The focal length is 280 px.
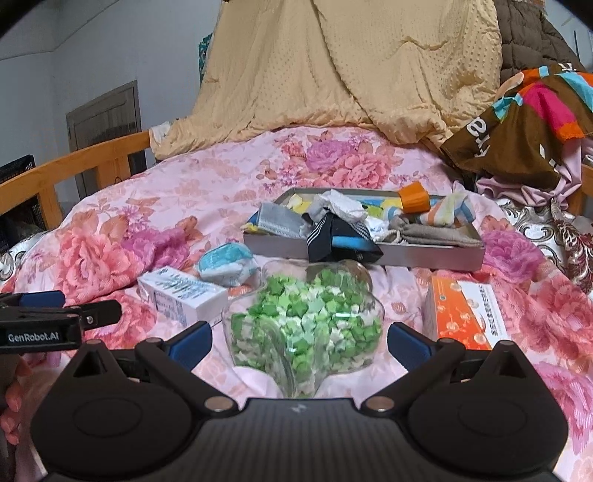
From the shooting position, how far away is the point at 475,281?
31.7cm

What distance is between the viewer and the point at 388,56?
2.555 feet

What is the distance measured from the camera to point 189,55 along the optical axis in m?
1.093

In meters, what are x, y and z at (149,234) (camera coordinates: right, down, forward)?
(-0.237, -0.036, 0.388)

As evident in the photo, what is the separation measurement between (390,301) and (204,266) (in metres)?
0.221

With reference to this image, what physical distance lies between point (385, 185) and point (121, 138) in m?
0.727

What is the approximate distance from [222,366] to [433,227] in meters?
0.307

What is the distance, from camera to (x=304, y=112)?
74.8cm

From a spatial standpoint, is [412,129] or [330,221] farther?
[412,129]

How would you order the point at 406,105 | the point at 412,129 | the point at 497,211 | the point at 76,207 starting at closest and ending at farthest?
the point at 76,207, the point at 497,211, the point at 412,129, the point at 406,105

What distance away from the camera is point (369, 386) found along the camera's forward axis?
0.693 feet

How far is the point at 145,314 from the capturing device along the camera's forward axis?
0.266 metres

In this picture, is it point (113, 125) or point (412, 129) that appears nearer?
point (412, 129)

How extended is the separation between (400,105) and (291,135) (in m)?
0.347

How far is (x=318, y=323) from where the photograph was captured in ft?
0.768

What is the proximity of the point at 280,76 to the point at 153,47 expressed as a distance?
1030 mm

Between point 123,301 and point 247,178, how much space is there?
1.449 feet

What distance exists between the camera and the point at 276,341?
0.698 ft

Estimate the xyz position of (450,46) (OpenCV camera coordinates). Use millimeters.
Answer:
(510, -714, 618)

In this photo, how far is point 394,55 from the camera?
0.774 metres

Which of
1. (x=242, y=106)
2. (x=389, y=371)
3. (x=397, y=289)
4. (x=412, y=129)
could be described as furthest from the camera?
(x=242, y=106)

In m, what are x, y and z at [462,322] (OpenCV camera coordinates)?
(0.151, 0.061, 0.218)

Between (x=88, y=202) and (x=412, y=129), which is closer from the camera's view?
(x=88, y=202)
